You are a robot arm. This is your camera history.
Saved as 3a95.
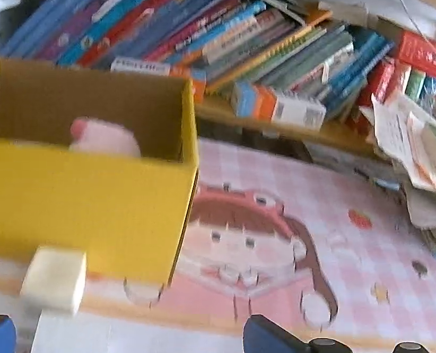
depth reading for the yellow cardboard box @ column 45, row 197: 265 mm
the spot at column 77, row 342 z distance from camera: 227 mm
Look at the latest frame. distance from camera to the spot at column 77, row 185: 262 mm
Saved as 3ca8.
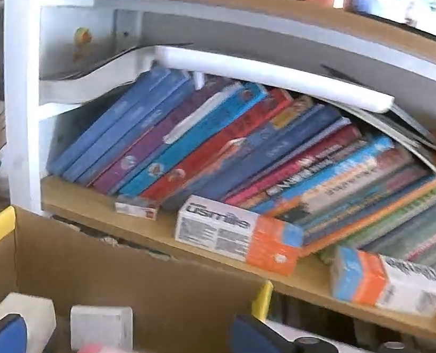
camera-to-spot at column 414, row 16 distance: 323 mm
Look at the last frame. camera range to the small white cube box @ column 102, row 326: 306 mm
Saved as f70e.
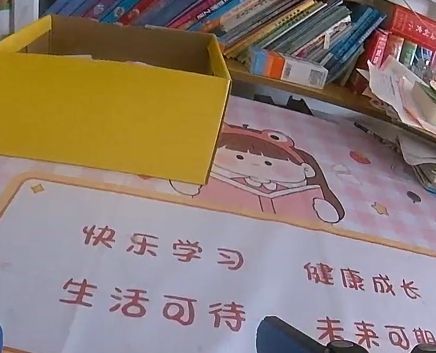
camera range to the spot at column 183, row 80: 350 mm
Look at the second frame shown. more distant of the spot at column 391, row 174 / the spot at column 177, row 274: the spot at column 391, row 174
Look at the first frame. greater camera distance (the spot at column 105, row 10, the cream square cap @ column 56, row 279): the spot at column 105, row 10
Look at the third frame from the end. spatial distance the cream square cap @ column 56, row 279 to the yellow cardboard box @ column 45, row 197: 61 mm
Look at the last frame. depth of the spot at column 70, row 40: 513 mm
